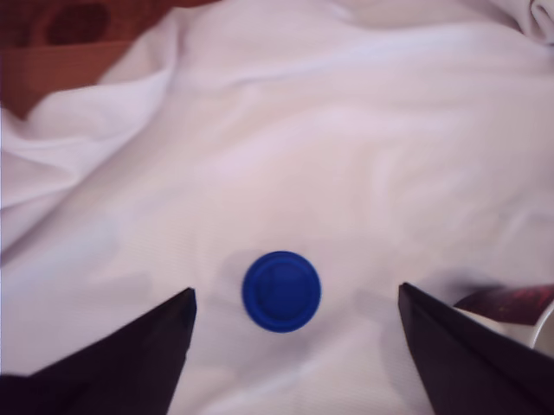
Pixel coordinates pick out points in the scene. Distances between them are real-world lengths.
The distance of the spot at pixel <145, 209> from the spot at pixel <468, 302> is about 18 centimetres.
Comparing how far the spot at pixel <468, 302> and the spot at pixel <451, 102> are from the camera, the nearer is the spot at pixel <468, 302>.
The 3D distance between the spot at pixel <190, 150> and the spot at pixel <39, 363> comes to 14 centimetres.
